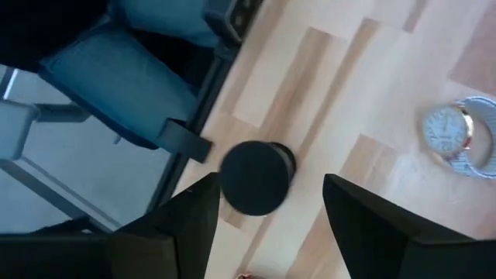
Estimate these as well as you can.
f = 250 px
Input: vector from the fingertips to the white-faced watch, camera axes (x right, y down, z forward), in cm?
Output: (14.4, -2.8, 8.1)
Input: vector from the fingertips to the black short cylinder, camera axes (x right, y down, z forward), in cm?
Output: (-0.6, 0.3, 4.0)
